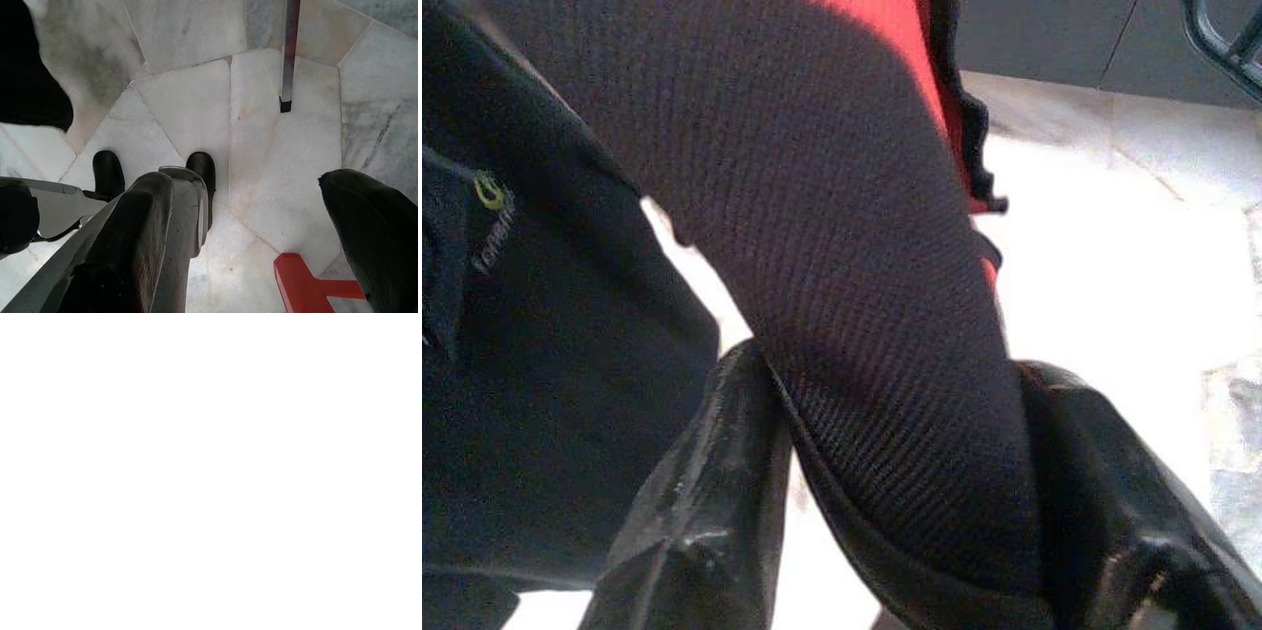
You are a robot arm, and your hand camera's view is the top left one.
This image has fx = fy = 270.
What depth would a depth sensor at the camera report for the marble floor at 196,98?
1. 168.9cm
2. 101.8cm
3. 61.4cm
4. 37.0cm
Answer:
3. 61.4cm
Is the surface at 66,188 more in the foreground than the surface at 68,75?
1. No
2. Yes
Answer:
2. Yes
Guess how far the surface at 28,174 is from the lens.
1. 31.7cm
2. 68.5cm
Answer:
2. 68.5cm
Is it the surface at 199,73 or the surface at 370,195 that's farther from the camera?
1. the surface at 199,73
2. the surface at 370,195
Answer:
1. the surface at 199,73
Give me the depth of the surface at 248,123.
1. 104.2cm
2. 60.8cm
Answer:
2. 60.8cm
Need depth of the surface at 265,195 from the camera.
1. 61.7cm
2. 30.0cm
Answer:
1. 61.7cm
